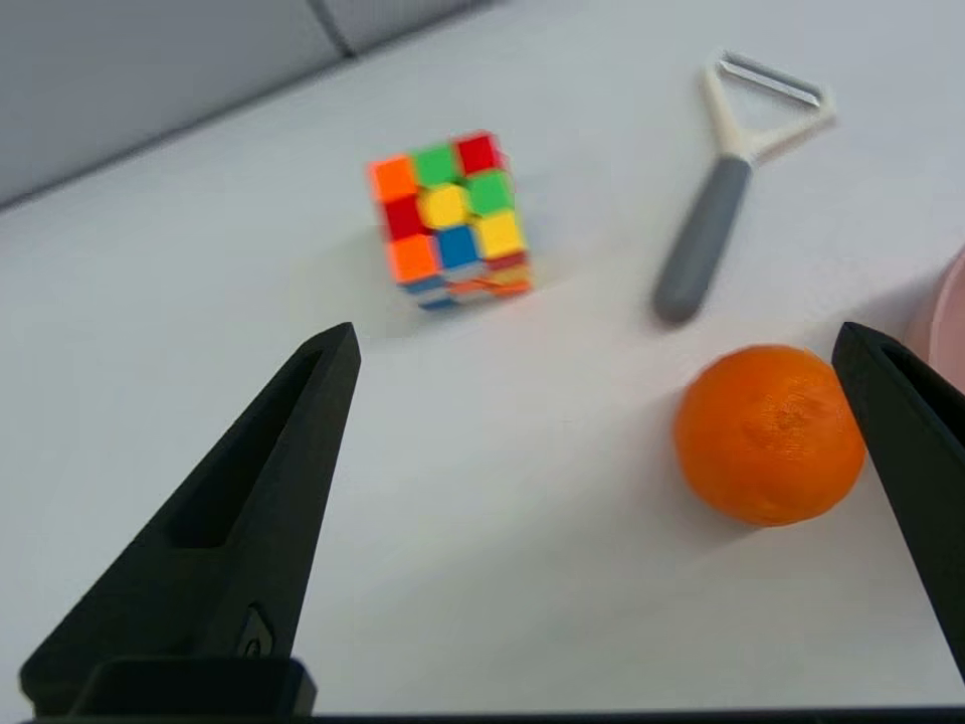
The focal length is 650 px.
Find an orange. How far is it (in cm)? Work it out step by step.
Location: (768, 438)
Edges: (731, 354), (798, 520)
Span in the image = √((798 - 731)² + (520 - 354)²) = 179 px
Physical span ≈ 6.9 cm
Depth = focal length × physical span / span in the image = 650 × 6.9 / 179 = 25.1 cm
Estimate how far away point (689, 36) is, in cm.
34.8
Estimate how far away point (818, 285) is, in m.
0.32
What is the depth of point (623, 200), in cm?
33.5
